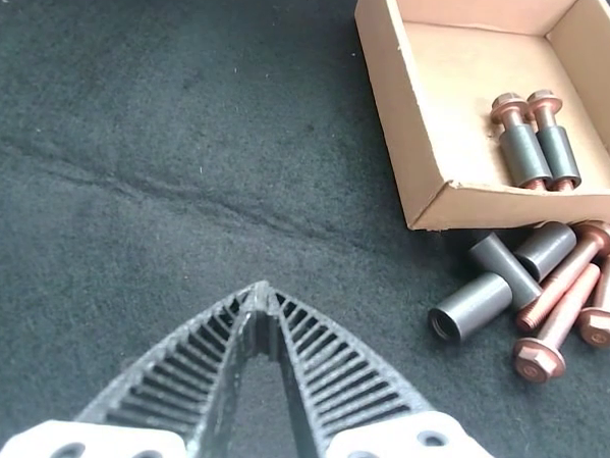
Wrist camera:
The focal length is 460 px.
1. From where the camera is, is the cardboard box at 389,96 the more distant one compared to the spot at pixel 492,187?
yes
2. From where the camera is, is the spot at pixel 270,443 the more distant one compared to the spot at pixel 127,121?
no
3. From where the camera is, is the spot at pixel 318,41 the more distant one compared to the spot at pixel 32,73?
yes
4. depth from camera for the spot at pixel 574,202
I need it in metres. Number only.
0.21
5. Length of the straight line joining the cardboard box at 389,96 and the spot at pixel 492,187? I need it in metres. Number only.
0.07
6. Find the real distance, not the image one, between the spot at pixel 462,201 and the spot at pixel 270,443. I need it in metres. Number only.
0.12
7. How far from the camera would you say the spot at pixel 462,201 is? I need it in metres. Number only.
0.19
